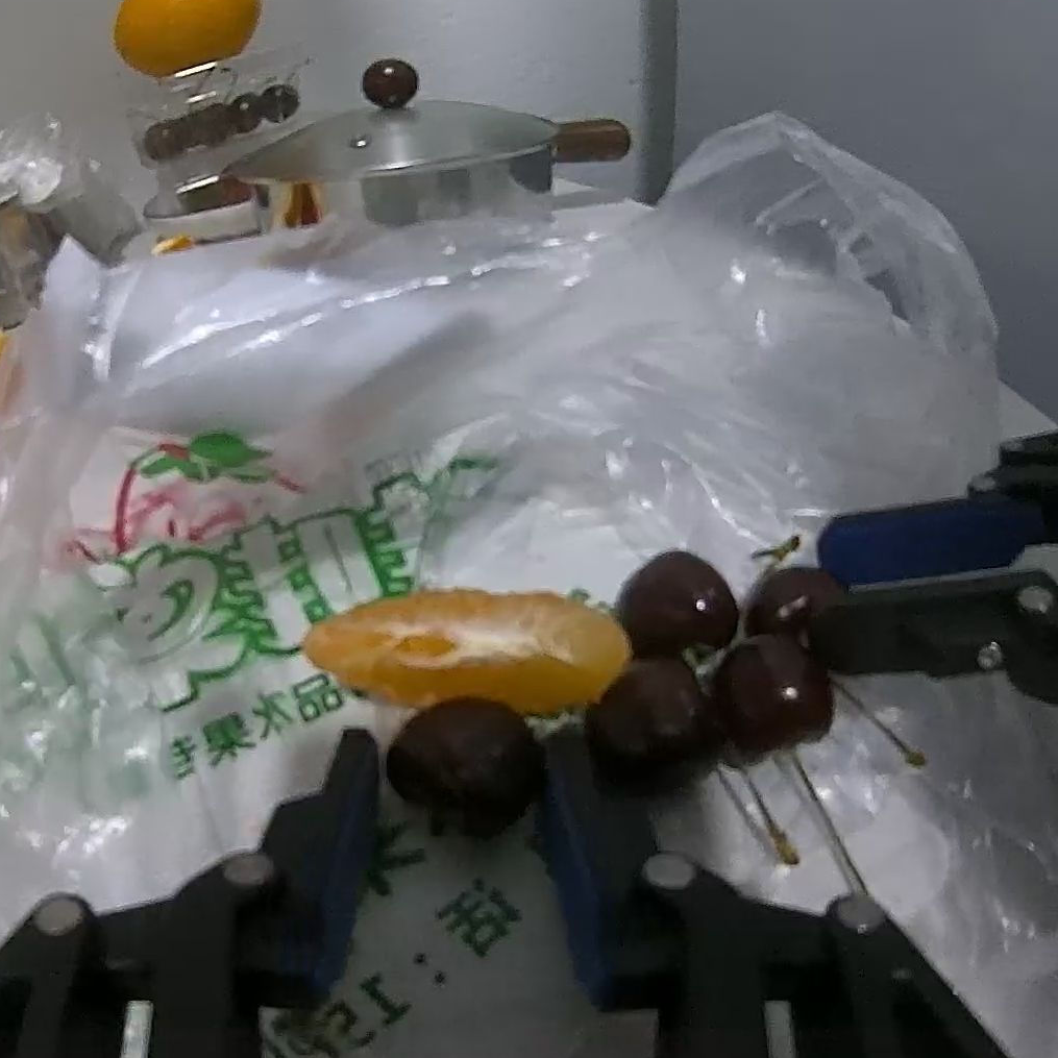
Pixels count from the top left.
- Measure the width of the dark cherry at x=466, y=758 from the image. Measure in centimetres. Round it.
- Approximately 3 cm
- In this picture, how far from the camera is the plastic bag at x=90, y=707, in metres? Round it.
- Approximately 0.13 m
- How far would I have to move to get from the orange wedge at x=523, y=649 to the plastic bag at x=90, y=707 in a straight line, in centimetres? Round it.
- Approximately 10 cm
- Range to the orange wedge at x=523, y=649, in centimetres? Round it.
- Approximately 12 cm
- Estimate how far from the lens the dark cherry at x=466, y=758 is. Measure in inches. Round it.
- Approximately 4 in
